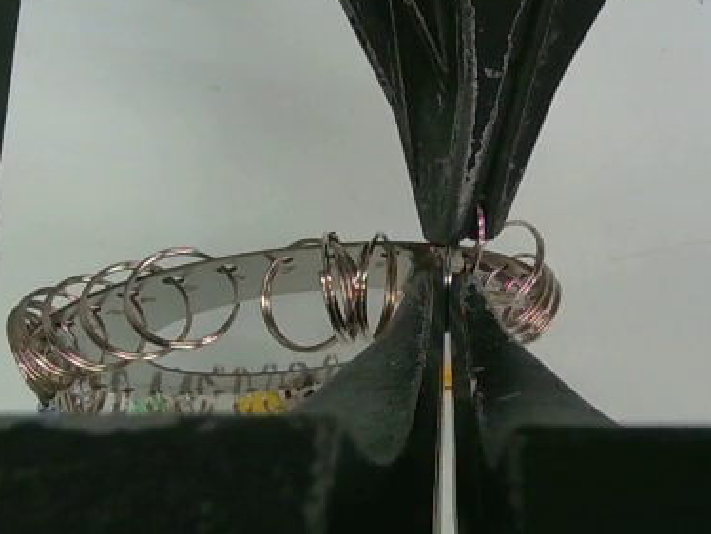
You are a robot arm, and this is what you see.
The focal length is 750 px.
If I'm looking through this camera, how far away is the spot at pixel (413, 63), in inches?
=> The camera is 5.9 inches from the spot at pixel (413, 63).
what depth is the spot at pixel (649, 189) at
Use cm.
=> Roughly 50.6 centimetres.
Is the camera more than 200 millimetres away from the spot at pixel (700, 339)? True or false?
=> True
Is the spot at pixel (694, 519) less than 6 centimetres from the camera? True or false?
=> True
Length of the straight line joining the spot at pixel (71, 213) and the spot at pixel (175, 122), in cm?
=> It's about 7.1 centimetres.
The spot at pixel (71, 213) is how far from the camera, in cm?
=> 35.9 centimetres.
